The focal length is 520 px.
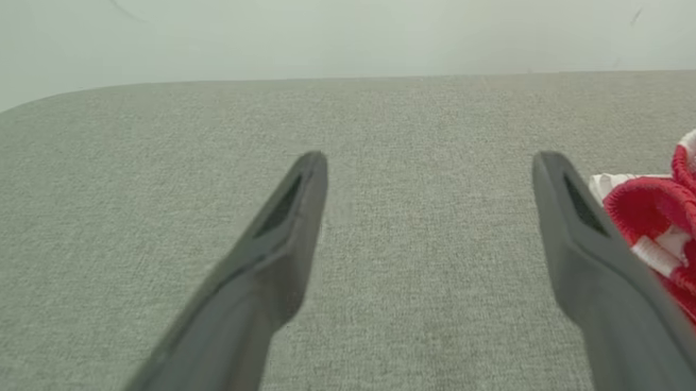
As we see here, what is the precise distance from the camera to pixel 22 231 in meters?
0.282

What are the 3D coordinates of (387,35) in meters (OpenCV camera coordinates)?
(0.039, -0.163, 0.534)

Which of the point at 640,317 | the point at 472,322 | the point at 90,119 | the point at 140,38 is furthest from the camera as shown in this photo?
the point at 140,38

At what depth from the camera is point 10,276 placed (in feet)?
0.838

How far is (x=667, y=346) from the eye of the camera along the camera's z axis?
2.58 inches

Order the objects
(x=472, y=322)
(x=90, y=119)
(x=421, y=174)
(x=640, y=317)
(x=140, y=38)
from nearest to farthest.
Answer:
(x=640, y=317)
(x=472, y=322)
(x=421, y=174)
(x=90, y=119)
(x=140, y=38)

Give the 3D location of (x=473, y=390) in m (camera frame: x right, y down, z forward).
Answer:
(0.043, 0.067, 0.191)

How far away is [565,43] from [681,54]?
0.443 feet

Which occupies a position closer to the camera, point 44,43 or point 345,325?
point 345,325

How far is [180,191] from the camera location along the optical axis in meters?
0.297

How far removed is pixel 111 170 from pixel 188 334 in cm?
27.4

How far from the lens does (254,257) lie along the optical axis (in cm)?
8.5

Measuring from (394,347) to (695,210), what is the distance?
0.387ft

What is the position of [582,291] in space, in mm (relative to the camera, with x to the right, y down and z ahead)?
(36, 15, 81)

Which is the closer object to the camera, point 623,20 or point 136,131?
point 136,131

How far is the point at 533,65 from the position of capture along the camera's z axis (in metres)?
0.547

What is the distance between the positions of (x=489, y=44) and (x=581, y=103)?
0.207 meters

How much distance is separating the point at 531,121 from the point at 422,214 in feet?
0.398

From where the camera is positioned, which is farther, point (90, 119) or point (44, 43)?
point (44, 43)

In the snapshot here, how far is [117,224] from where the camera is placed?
0.913ft

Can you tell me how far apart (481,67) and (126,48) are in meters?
0.358

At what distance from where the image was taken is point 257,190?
290 mm

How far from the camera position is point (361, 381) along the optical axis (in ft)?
0.654
